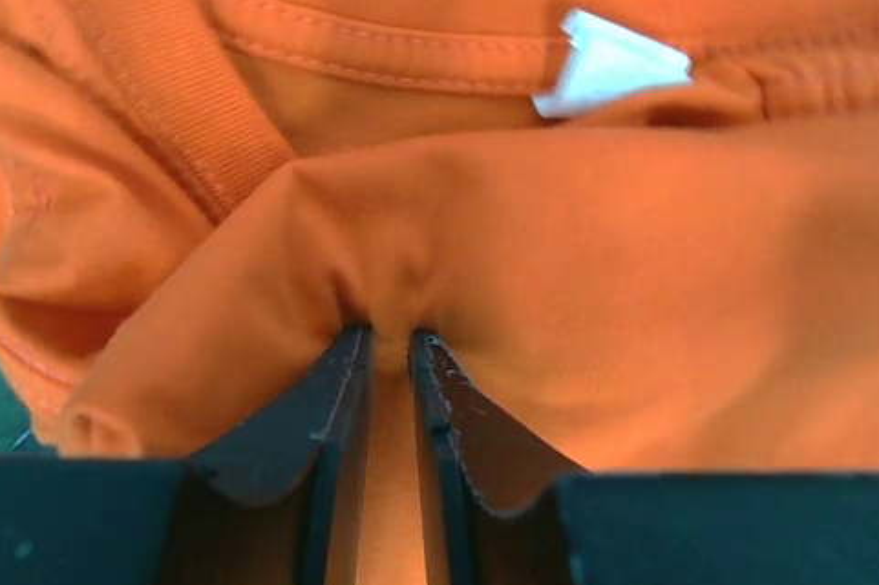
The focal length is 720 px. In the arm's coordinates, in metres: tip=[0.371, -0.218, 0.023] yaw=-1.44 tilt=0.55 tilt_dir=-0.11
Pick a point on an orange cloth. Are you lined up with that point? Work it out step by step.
Orange cloth: pixel (254, 128)
Spot straight below the gripper: (388, 345)
Gap right in the image ≈ -0.025 m
Gap up in the image ≈ 0.046 m
Image right, in the arm's axes = (cos(yaw), sin(yaw)) = (cos(-1.44), sin(-1.44)) = (0.130, -0.991)
Image up, in the arm's axes = (-sin(yaw), cos(yaw)) = (0.991, 0.130)
Move = gap right × image right + gap up × image up = -0.025 × (0.130, -0.991) + 0.046 × (0.991, 0.130) = (0.042, 0.031) m
New position = tip + move = (0.371, -0.218) + (0.042, 0.031) = (0.413, -0.187) m
Length of the move = √(0.042² + 0.031²) = 0.052 m
Lined up (within 0.02 m)? 0.052 ≥ 0.02, so no
